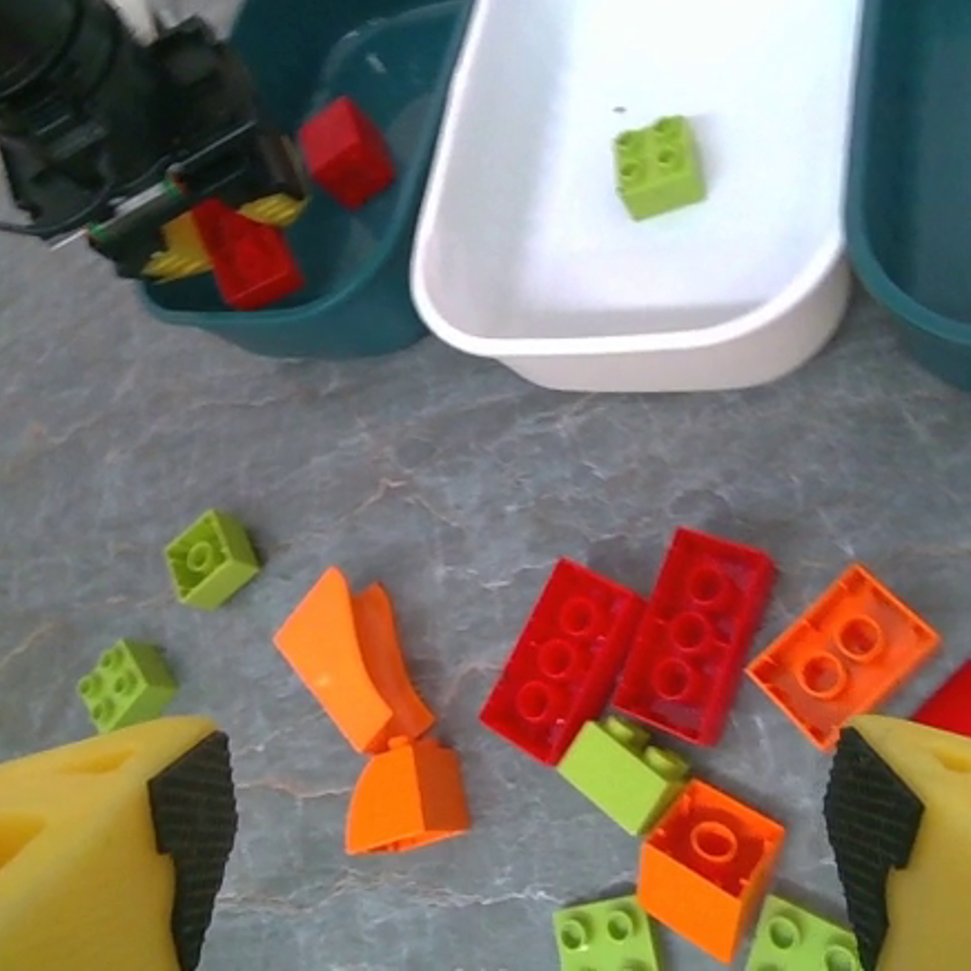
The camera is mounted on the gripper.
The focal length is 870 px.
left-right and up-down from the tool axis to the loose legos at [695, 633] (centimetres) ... 5.5 right, 11.3 down
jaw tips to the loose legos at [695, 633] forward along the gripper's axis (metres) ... 0.159
